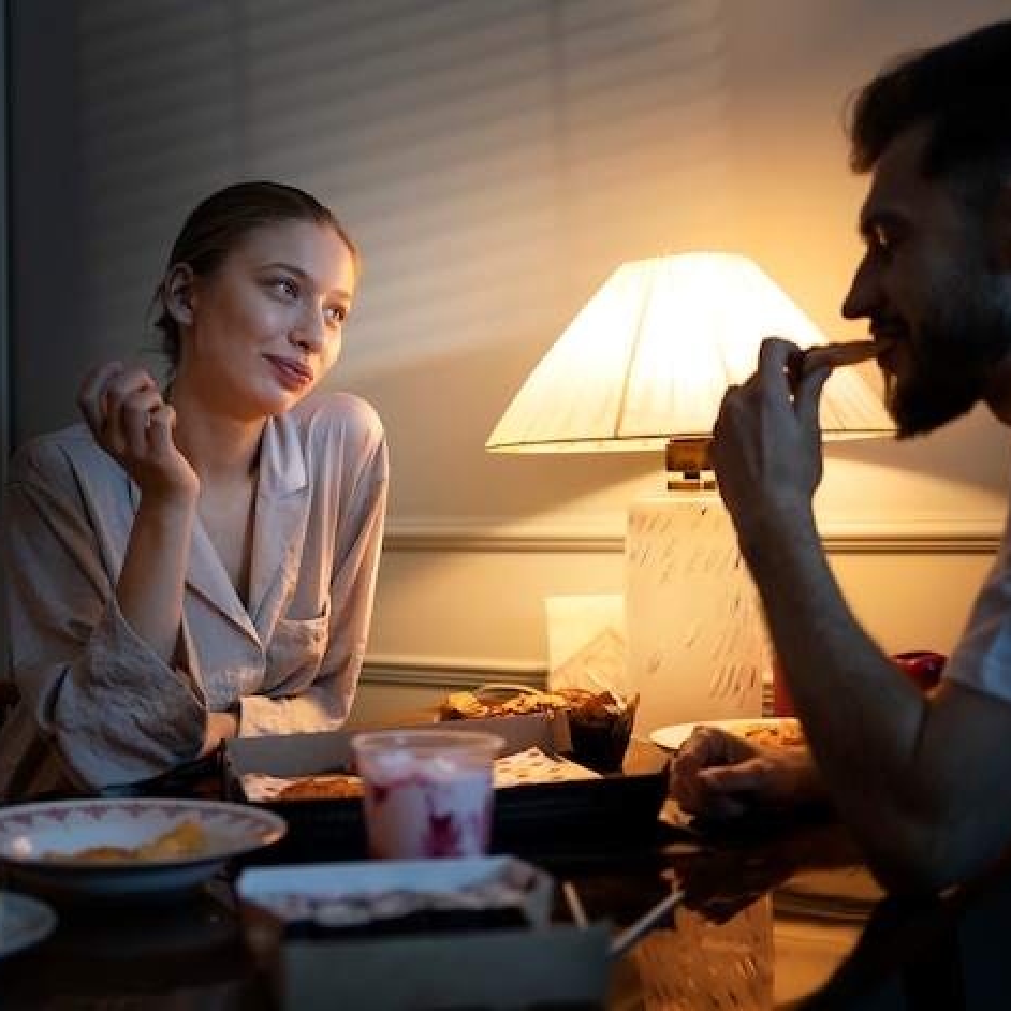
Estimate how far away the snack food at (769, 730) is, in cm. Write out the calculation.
Edge pixels: (727, 729), (800, 726)
Physical span ≈ 7.7 cm
Span in pixels = sqrt((800 - 727)^2 + (729 - 726)^2) = 73 px
Focal length ≈ 1420 px
Depth = focal length * physical span / span in pixels = 1420 * 7.7 / 73 = 149.8 cm
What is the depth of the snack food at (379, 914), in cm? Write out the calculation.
Edge pixels: (262, 907), (526, 895)
Physical span ≈ 13.8 cm
Span in pixels = sqrt((526 - 262)^2 + (907 - 895)^2) = 264 px
Depth = focal length * physical span / span in pixels = 1420 * 13.8 / 264 = 74.2 cm
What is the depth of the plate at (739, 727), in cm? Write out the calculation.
Edge pixels: (649, 736), (802, 731)
Physical span ≈ 16.6 cm
Span in pixels = sqrt((802 - 649)^2 + (736 - 731)^2) = 153 px
Depth = focal length * physical span / span in pixels = 1420 * 16.6 / 153 = 154.1 cm
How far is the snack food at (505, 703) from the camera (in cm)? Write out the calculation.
Edge pixels: (440, 705), (591, 694)
Physical span ≈ 17.5 cm
Span in pixels = sqrt((591 - 440)^2 + (705 - 694)^2) = 151 px
Depth = focal length * physical span / span in pixels = 1420 * 17.5 / 151 = 164.6 cm
